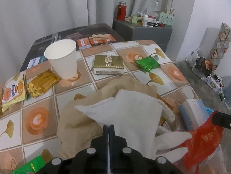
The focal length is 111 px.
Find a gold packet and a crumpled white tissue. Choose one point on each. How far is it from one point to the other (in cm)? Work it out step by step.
Gold packet: pixel (107, 64), depth ≈ 25.6 cm
Crumpled white tissue: pixel (129, 112), depth ≈ 14.8 cm
Difference across the image ≈ 10.9 cm
Depth difference = 25.6 - 14.8 = 10.8 cm
Distance = √(difference across the image² + depth difference²) = √(10.9² + 10.8²) = 15.3 cm
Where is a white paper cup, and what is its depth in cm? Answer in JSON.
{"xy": [62, 58], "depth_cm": 19.6}
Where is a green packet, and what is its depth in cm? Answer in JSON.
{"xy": [147, 63], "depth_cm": 27.4}
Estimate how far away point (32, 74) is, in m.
0.28
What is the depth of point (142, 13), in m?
0.73
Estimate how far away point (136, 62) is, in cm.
28.5
